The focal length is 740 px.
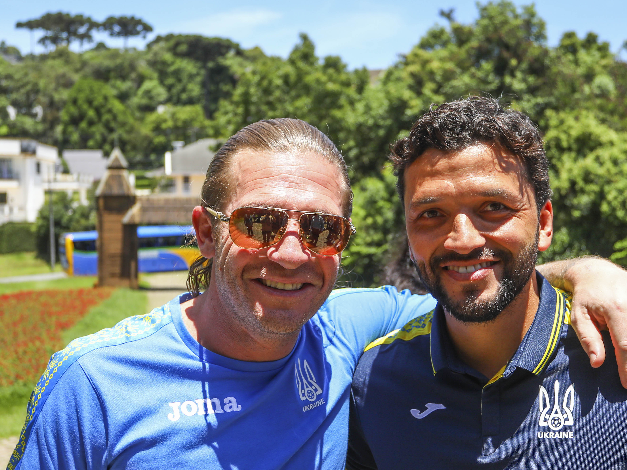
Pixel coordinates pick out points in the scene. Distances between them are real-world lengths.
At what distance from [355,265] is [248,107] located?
51.1ft

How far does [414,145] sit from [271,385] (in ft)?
2.79

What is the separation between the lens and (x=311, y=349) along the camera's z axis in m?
2.50

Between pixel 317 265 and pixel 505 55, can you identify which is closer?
pixel 317 265

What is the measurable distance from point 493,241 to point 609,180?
1873cm

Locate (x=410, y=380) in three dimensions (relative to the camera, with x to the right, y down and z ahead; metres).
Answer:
(0.30, 0.45, 2.28)

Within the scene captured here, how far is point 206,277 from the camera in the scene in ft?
9.02

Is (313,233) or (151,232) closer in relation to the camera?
(313,233)

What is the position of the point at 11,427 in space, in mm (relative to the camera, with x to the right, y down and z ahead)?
(-5057, 3219, 12123)

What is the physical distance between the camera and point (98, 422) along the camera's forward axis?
1.99 m

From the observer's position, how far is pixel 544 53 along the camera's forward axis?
20.7m

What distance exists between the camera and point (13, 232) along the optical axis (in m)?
56.2

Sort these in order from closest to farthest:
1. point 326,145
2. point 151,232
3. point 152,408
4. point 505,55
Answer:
point 152,408 < point 326,145 < point 505,55 < point 151,232

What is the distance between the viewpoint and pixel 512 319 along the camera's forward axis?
7.25 ft

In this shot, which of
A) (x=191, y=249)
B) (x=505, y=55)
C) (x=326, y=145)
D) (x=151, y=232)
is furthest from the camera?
(x=151, y=232)

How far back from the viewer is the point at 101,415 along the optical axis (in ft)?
6.58

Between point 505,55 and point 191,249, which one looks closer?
point 191,249

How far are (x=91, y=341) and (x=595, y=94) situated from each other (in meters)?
23.1

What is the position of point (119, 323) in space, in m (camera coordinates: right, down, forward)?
(-0.56, 0.25, 2.11)

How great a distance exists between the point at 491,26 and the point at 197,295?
66.0ft

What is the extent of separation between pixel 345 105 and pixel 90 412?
29247 millimetres

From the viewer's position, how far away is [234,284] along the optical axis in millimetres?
2250

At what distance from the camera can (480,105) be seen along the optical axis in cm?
224
